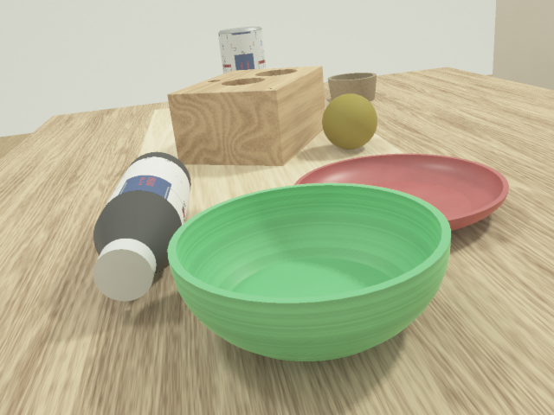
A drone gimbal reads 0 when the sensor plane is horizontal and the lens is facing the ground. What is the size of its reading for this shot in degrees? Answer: 69
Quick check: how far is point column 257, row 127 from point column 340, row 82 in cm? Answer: 28
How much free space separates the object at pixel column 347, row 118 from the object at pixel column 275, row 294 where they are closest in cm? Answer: 21
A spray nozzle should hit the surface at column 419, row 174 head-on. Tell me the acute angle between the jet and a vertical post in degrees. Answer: 29
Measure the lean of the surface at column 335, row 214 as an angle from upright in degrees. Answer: 18
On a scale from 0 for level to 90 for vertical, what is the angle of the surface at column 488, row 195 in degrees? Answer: 34
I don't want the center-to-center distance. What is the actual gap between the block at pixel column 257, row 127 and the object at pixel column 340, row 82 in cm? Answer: 13
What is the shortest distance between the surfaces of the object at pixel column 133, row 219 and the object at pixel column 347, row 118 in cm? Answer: 17
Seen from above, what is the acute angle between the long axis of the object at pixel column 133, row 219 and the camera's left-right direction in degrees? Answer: 85
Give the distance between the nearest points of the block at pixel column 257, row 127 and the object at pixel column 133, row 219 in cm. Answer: 11
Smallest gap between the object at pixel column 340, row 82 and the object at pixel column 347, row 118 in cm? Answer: 20
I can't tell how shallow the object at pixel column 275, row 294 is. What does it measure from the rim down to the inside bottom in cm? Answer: 4
